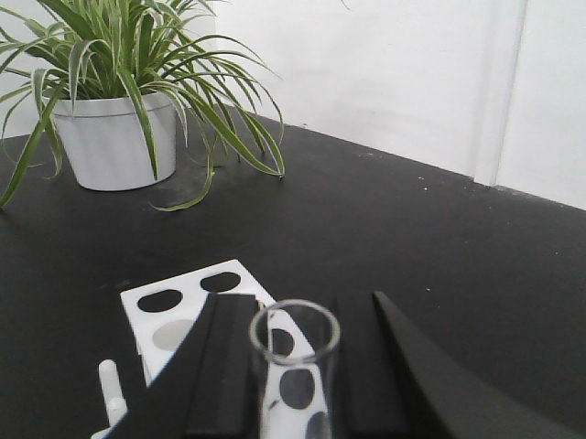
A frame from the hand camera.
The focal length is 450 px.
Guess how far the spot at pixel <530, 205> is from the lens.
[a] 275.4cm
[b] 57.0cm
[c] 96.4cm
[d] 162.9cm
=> [b] 57.0cm
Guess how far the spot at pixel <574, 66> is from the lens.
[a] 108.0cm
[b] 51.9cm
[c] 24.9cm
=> [b] 51.9cm
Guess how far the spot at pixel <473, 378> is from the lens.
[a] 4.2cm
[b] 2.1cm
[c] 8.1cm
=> [c] 8.1cm
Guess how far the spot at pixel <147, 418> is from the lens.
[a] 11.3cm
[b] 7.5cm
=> [b] 7.5cm
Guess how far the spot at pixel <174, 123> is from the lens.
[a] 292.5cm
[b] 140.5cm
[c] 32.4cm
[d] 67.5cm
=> [d] 67.5cm
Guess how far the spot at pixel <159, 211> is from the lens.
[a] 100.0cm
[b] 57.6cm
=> [b] 57.6cm
